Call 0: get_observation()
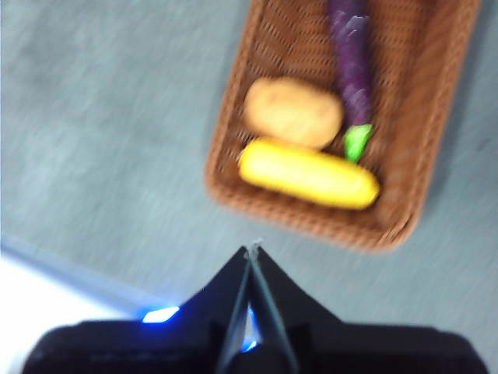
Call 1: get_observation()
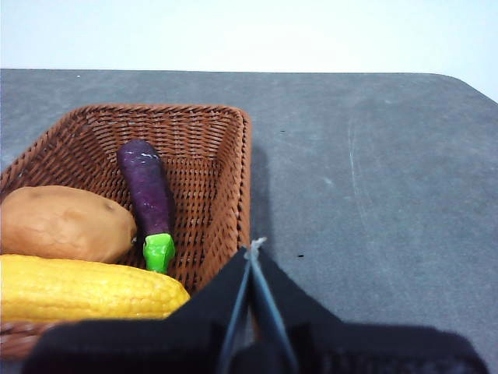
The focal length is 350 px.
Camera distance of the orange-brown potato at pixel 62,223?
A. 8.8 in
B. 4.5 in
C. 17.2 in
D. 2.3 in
A. 8.8 in

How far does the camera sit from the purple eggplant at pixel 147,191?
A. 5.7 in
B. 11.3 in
B. 11.3 in

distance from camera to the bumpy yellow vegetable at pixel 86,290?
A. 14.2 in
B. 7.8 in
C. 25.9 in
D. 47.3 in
B. 7.8 in

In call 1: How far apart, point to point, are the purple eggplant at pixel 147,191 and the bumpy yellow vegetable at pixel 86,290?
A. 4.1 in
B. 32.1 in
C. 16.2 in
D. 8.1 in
A. 4.1 in

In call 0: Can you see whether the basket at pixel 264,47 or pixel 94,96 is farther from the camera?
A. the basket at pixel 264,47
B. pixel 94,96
B. pixel 94,96

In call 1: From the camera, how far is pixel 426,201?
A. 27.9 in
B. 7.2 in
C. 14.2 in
C. 14.2 in

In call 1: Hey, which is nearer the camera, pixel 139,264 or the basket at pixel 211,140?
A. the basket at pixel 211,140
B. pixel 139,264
B. pixel 139,264

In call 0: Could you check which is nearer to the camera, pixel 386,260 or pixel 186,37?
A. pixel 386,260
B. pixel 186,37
A. pixel 386,260

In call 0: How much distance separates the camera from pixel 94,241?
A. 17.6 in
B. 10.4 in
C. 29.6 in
A. 17.6 in

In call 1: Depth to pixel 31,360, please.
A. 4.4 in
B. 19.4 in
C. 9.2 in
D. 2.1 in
D. 2.1 in

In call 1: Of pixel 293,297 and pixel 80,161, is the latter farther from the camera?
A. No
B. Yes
B. Yes

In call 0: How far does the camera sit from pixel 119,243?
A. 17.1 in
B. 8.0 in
A. 17.1 in

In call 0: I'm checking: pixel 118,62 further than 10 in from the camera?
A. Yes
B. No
A. Yes

